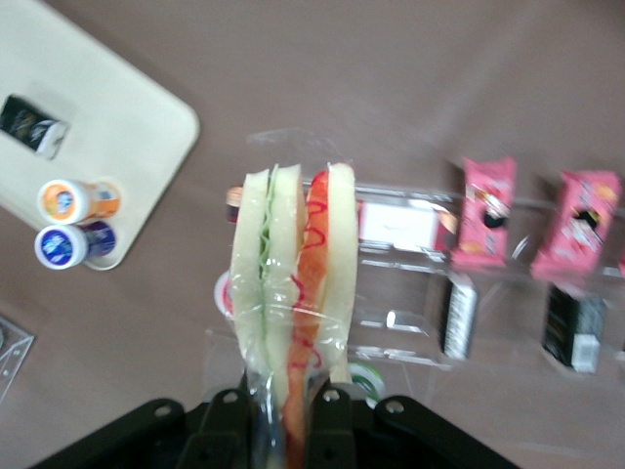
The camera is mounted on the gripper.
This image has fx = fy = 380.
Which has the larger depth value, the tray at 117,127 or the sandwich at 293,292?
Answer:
tray
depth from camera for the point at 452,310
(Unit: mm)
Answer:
367
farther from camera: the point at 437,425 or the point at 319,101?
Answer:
point at 319,101
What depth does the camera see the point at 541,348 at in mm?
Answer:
508
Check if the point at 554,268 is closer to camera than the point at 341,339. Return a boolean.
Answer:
False
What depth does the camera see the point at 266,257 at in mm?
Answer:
154
